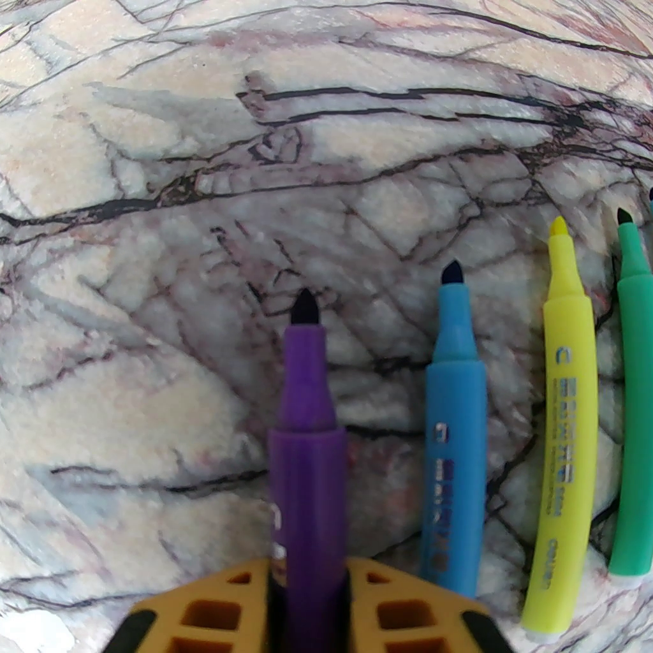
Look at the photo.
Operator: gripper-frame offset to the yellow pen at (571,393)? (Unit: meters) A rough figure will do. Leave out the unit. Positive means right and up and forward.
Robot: (0.06, 0.03, 0.02)
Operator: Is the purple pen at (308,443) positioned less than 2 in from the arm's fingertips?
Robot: yes
